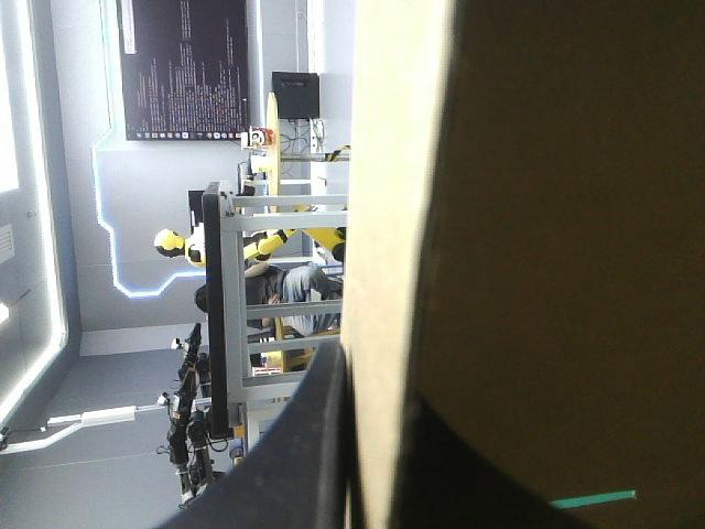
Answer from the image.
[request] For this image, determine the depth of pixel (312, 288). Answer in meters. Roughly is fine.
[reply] about 3.76 meters
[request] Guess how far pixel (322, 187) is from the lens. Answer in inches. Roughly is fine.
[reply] about 209 inches
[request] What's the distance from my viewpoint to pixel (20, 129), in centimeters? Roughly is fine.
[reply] about 484 centimeters
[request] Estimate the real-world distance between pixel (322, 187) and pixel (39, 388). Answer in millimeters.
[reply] about 3037 millimeters
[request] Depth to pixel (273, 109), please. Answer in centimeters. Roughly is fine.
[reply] about 335 centimeters
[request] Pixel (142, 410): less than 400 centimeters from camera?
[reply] yes
